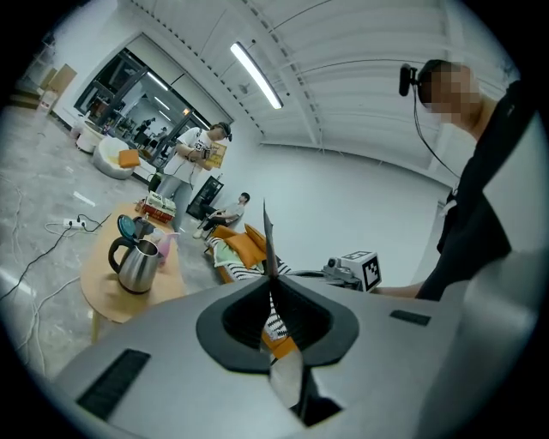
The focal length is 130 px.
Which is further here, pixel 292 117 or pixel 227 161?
pixel 227 161

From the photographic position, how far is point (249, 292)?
0.082 m

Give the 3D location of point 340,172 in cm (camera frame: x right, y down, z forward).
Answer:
(112.9, -71.5, 195.0)

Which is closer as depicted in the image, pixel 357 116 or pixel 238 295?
pixel 238 295

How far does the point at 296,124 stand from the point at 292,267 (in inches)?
107.58

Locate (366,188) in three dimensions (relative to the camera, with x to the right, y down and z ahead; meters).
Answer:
(1.367, -0.402, 1.628)

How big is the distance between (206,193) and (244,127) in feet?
6.900

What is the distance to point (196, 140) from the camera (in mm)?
1151

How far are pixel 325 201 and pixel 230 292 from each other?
2019 millimetres

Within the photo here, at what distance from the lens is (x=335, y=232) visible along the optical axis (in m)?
1.632

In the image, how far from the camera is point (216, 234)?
179.4cm

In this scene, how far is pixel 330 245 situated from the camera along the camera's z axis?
1597 mm

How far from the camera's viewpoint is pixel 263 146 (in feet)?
11.659

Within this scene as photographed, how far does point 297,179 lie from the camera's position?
2.365 metres

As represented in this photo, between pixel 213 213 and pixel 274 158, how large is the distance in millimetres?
1934

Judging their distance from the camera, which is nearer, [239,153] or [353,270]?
[353,270]

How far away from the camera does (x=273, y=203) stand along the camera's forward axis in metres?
2.413

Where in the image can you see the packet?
(268, 243)
